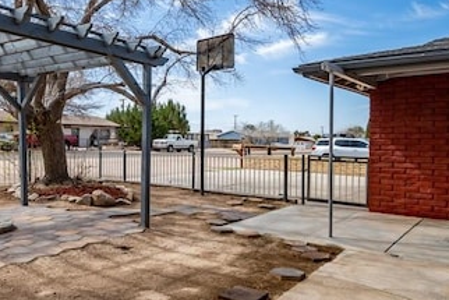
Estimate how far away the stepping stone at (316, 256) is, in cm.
473.4
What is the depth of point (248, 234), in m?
5.891
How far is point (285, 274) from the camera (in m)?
4.078
